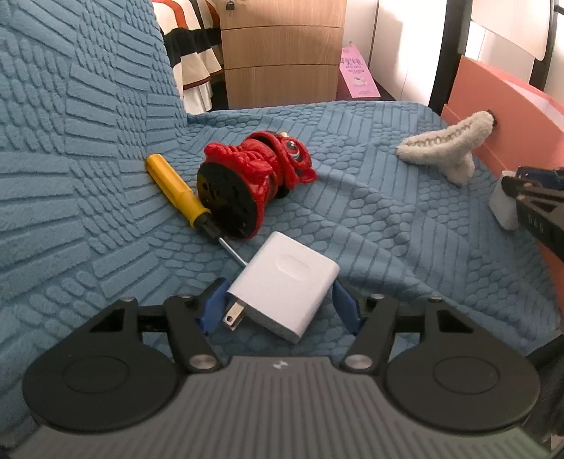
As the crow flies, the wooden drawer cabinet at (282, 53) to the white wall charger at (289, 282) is 36.8 in.
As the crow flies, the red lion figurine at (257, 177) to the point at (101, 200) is 4.4 in.
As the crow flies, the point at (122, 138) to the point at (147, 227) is 3.0 in.
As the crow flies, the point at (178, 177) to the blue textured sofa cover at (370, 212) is 7.3 in.
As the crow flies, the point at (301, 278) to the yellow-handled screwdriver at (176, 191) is 5.8 in.
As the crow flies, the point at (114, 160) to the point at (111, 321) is 5.6 in.
